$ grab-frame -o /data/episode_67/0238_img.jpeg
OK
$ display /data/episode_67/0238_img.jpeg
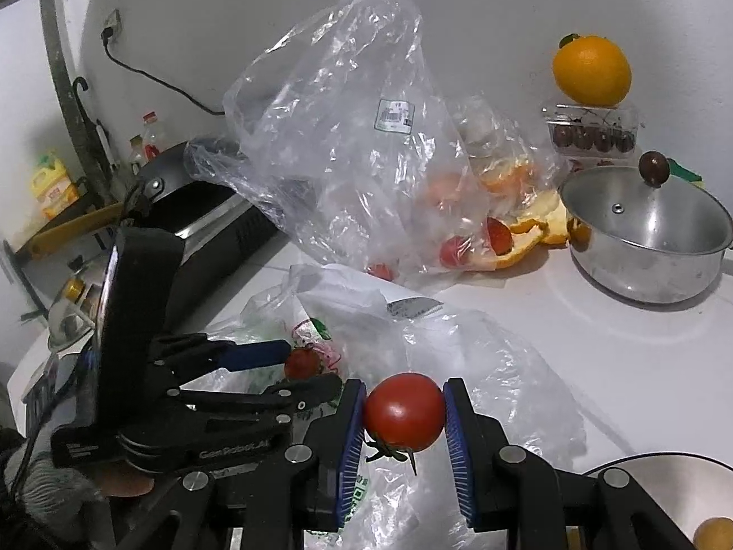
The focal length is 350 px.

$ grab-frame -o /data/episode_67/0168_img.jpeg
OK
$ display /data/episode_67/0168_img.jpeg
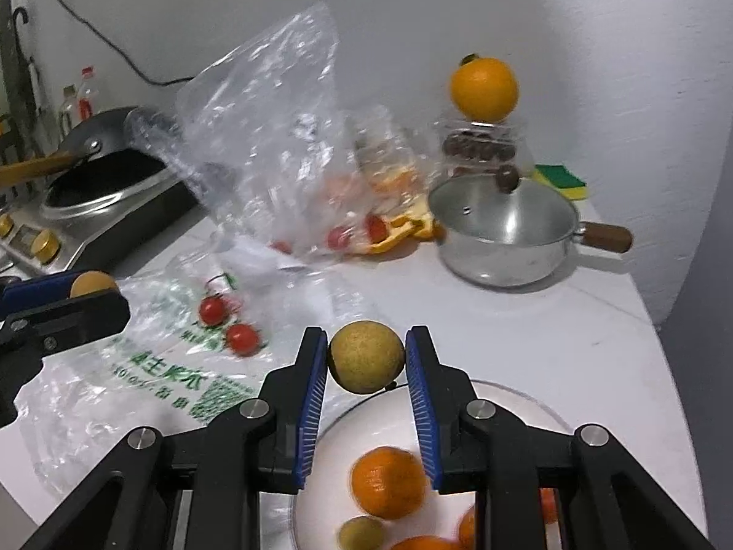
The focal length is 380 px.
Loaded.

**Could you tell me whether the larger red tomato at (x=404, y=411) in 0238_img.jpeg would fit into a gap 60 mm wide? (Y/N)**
Y

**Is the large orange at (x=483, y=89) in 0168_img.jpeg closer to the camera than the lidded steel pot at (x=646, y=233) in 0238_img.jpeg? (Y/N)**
N

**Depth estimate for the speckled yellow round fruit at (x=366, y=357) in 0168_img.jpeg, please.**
Around 107 mm

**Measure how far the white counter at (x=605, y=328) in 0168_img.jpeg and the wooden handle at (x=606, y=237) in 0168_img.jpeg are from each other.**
Around 96 mm

